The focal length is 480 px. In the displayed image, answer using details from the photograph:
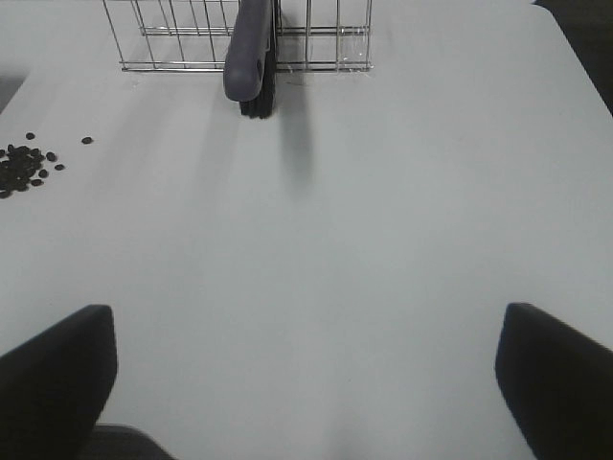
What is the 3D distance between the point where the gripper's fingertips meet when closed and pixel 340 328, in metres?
0.257

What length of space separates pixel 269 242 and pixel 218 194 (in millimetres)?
77

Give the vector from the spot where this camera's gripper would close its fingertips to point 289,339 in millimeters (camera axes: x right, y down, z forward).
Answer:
(-13, 65, 244)

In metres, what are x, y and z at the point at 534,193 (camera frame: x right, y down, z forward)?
(0.214, -0.019, 0.454)

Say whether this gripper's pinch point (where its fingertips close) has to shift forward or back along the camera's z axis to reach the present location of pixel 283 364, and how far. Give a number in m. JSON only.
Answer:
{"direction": "forward", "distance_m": 0.232}

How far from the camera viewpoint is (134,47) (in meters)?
0.615

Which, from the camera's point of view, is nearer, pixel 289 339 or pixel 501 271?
pixel 289 339

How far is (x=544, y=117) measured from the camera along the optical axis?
52.1 cm

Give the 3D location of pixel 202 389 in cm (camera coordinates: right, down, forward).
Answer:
(-7.4, 12.5, 34.2)

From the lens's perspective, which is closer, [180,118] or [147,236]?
[147,236]

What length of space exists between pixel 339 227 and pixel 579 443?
1.120 ft

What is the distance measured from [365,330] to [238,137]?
0.249 metres

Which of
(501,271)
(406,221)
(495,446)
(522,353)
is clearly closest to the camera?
(522,353)

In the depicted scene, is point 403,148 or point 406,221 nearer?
point 406,221

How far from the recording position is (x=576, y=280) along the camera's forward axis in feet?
1.294

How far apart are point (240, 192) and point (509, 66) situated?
0.365 m

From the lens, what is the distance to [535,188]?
45.8 cm

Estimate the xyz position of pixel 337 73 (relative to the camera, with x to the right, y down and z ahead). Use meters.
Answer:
(0.037, -0.168, 0.577)

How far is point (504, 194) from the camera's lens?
0.453 m

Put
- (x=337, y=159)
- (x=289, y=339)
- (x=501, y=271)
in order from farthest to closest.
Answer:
(x=337, y=159) → (x=501, y=271) → (x=289, y=339)

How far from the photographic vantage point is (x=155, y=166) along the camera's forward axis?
0.481 m

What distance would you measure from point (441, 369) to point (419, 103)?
0.305 meters

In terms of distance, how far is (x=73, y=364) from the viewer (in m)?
0.099

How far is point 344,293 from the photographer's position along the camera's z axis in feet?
1.273

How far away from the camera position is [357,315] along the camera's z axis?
0.376m

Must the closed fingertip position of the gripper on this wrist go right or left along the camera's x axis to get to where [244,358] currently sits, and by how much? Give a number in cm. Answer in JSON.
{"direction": "left", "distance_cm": 4.6}
